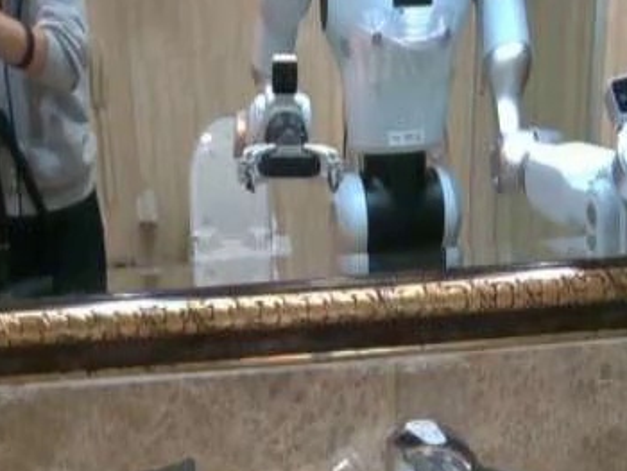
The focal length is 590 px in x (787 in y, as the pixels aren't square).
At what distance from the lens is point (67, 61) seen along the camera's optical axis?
0.959 meters

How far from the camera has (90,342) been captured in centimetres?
34.3

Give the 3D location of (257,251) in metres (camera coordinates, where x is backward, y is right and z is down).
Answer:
(-1.698, -0.165, 0.035)

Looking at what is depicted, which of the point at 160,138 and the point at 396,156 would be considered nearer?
the point at 396,156

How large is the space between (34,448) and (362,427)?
0.671 ft

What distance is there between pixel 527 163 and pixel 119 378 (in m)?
0.521

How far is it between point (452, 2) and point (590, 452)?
477 millimetres

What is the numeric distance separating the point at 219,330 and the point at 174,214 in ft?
5.346

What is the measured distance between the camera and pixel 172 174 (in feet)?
6.341

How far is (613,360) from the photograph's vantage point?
0.340 m

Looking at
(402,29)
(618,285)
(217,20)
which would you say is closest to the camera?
(618,285)

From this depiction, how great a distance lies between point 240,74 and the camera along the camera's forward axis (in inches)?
74.72

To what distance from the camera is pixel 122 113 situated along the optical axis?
1905 millimetres

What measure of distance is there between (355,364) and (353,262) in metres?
0.372

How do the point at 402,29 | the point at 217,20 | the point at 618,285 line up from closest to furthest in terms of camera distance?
the point at 618,285
the point at 402,29
the point at 217,20

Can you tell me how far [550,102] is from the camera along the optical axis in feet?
7.021

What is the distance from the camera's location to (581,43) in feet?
6.396

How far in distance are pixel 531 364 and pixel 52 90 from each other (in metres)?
0.874

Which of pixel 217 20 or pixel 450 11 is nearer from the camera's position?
pixel 450 11

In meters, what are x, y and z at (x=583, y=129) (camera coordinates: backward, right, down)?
(-1.945, 0.878, -0.257)

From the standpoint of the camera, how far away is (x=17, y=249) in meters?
1.020

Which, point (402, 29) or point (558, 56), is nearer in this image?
point (402, 29)

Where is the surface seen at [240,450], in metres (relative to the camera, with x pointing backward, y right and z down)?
(-0.359, -0.045, 0.100)
